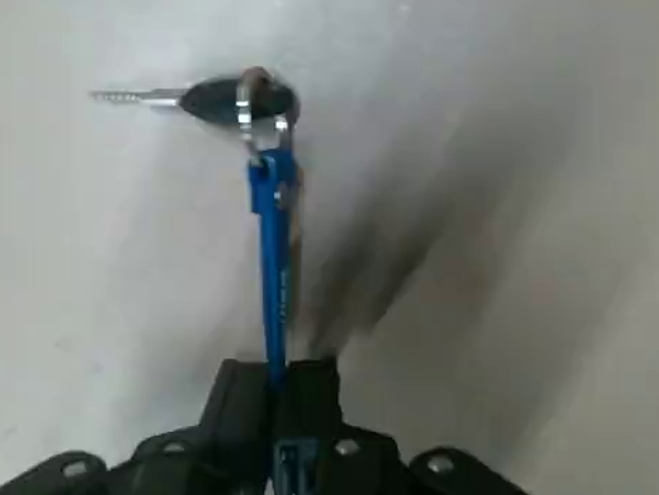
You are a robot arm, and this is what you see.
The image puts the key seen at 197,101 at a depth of 159 mm.
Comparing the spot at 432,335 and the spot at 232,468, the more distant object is the spot at 432,335.
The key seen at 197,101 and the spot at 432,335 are 111 mm apart.
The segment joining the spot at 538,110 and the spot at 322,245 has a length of 83 mm.
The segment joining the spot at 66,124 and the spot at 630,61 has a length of 183 mm.
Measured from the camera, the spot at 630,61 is 174 mm away.
